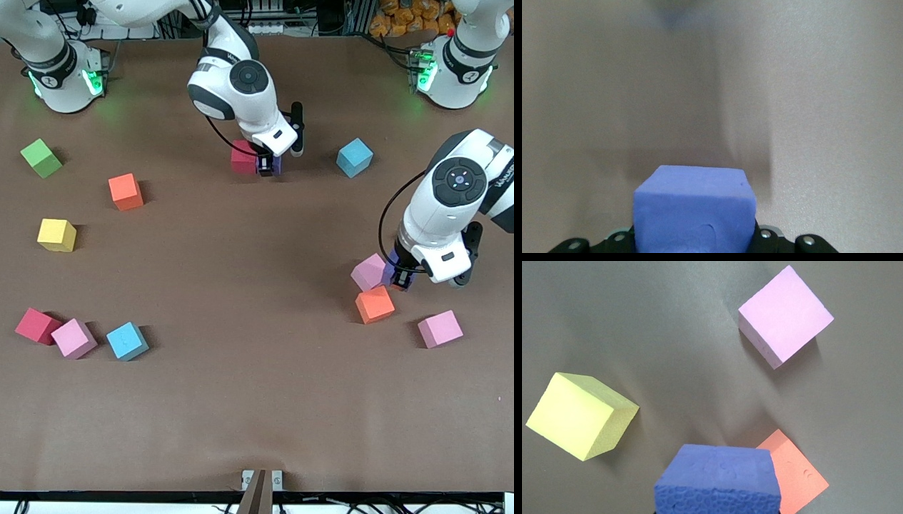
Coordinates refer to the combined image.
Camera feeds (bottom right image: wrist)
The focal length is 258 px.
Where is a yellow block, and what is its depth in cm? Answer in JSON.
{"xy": [582, 416], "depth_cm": 23.5}
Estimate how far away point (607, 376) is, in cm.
29.2
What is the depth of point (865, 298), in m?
0.280
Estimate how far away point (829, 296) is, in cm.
28.0
